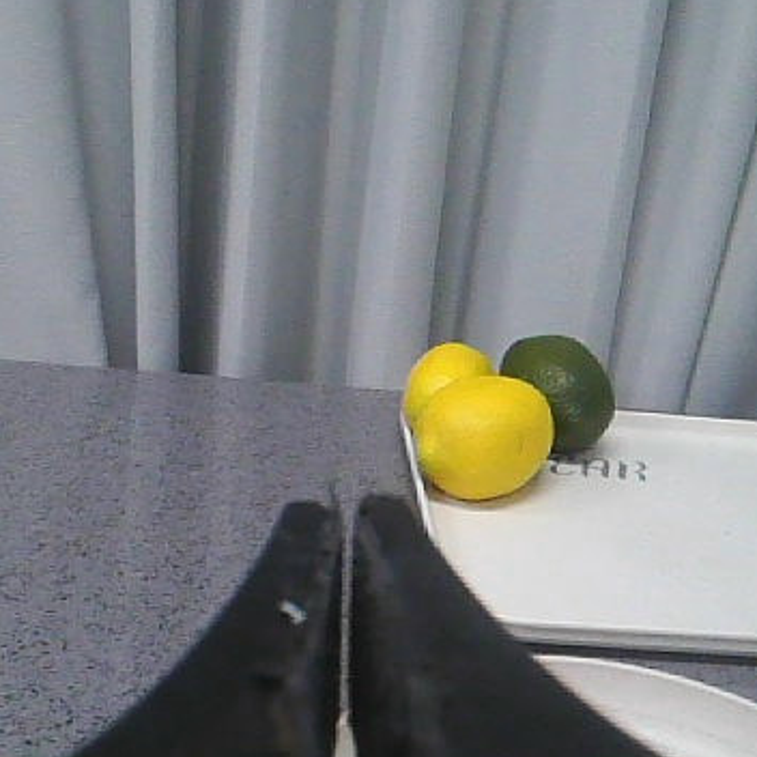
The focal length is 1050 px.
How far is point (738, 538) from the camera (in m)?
0.545
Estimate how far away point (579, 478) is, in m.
0.602
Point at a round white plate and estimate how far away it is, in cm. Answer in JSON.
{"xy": [721, 736], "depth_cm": 35.5}
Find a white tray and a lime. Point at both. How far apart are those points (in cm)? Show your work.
White tray: at (697, 536), depth ≈ 54.4 cm
Lime: at (553, 364), depth ≈ 61.9 cm
Offset in the image plane ≈ 10.3 cm
Depth offset = 61.9 − 54.4 = 7.5 cm
Distance = √(offset in the image plane² + depth offset²) = √(10.3² + 7.5²) = 12.7 cm
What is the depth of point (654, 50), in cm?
67.8
